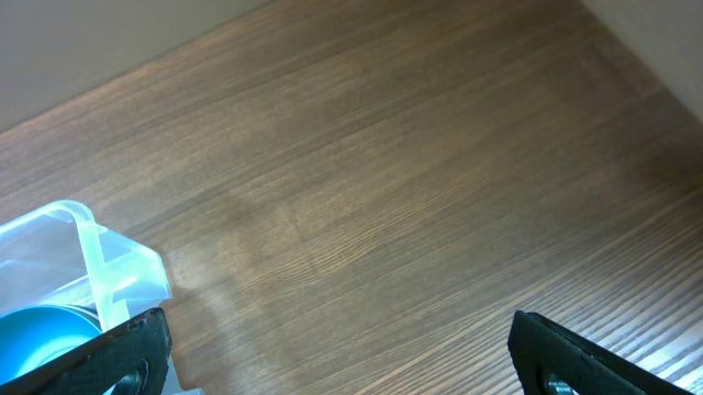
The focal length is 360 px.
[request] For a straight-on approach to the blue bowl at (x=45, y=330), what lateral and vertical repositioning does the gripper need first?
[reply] Left 302 mm, down 196 mm
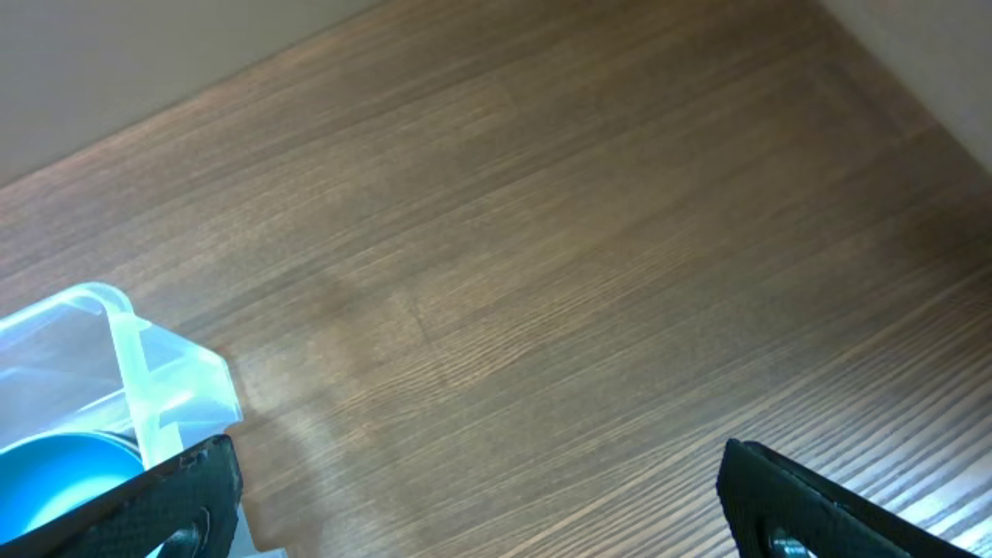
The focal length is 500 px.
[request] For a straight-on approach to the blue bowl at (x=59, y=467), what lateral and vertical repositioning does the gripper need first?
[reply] Left 304 mm, down 195 mm
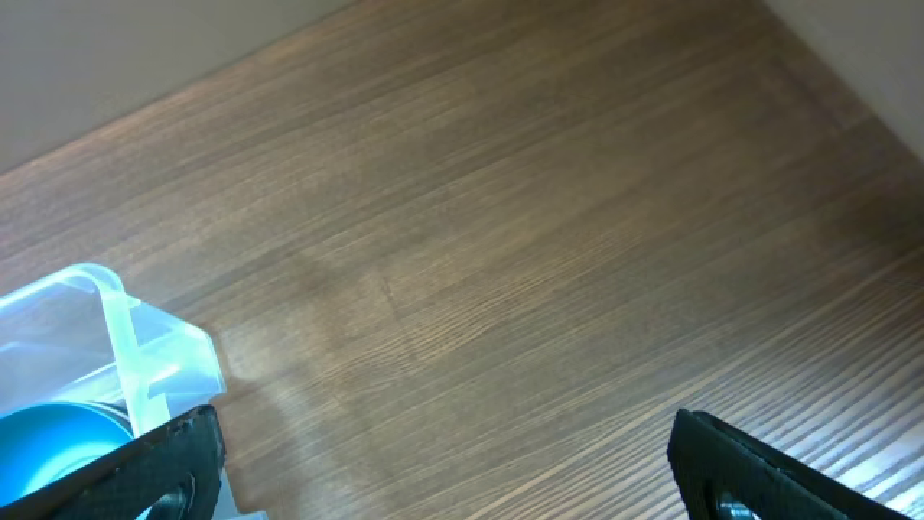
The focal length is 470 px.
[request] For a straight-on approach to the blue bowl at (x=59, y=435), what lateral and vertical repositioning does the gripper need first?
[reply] Left 302 mm, down 196 mm
